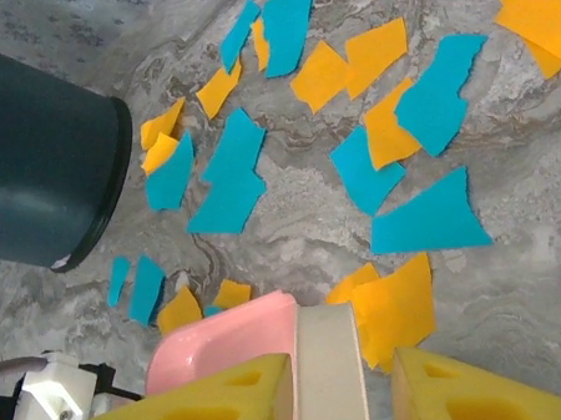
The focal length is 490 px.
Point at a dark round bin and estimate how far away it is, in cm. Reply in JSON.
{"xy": [34, 147], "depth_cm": 49.6}
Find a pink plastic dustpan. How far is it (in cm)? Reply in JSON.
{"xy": [251, 330], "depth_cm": 31.7}
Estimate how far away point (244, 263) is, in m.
0.369
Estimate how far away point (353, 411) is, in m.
0.085
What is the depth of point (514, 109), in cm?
25.8
